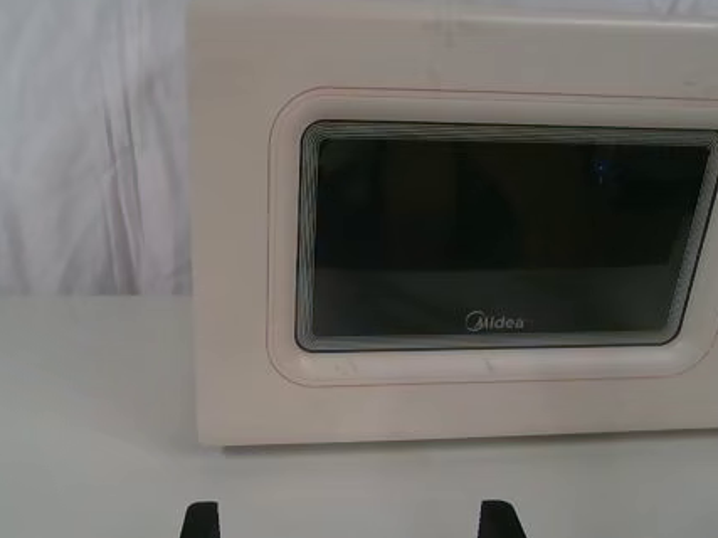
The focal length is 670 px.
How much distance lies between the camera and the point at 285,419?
0.38 meters

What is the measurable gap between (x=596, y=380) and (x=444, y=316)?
0.344ft

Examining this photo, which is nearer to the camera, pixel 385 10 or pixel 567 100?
pixel 385 10

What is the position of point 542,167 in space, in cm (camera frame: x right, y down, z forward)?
(9.5, -5.3, 35.6)

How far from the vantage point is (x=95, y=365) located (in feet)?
1.62

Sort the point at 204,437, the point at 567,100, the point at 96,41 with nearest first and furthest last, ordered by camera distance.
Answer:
the point at 567,100 → the point at 204,437 → the point at 96,41

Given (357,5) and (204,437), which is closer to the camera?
(357,5)

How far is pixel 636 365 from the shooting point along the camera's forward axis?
0.41 m

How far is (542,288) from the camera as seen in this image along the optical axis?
0.39 m

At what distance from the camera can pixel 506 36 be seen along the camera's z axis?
12.67 inches

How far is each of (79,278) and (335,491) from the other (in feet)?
1.43

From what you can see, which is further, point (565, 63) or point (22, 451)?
point (22, 451)

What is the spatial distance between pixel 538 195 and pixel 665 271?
96 millimetres

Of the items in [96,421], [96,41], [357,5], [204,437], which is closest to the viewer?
[357,5]

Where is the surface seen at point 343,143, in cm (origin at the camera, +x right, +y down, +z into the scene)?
(-0.8, -6.1, 33.0)

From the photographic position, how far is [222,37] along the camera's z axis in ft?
0.98

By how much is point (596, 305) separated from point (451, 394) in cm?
9.8

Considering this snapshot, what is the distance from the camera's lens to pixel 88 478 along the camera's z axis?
14.74 inches

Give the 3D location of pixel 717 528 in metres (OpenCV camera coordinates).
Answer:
(0.192, 0.140, 0.364)

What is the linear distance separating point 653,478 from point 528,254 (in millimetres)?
156

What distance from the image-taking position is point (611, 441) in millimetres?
430

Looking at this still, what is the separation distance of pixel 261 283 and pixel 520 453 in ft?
0.65

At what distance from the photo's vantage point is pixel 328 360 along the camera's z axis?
372 millimetres
